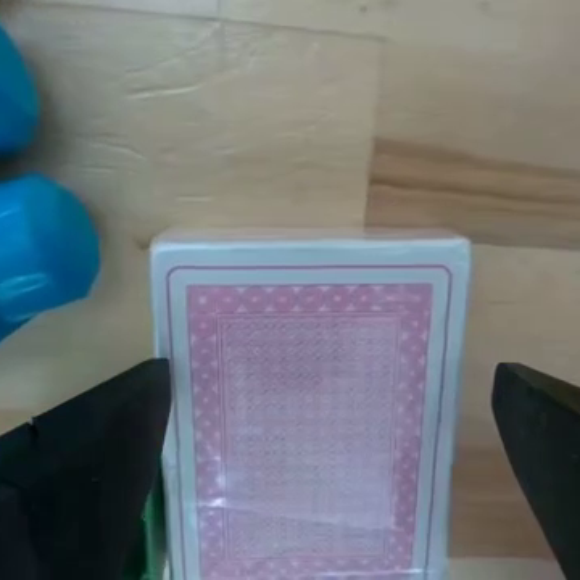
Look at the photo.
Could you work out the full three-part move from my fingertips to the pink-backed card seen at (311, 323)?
Left 0.2in, up 0.4in, forward 0.2in.
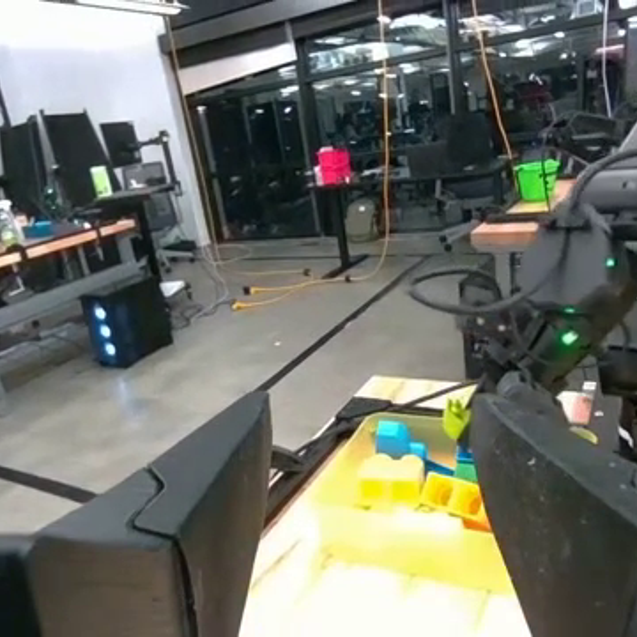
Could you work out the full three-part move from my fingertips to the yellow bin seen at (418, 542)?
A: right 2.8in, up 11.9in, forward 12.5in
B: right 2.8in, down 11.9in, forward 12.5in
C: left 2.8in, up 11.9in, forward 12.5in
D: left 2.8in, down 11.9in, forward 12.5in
B
